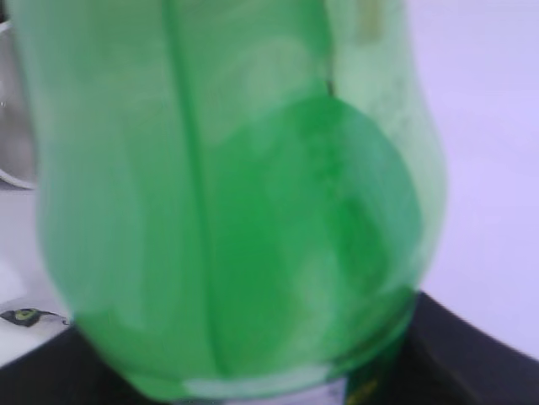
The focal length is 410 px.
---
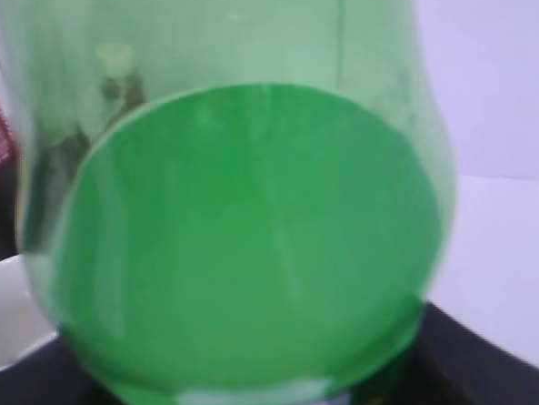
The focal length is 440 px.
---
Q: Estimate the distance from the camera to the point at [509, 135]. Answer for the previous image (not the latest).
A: 31.3 cm
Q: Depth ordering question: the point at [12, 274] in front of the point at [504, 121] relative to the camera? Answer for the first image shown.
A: yes
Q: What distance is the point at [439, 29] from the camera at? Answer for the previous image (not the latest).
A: 35.2 cm
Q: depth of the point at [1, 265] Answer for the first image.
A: 24.6 cm
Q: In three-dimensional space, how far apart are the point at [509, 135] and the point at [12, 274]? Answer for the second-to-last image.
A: 35.3 cm
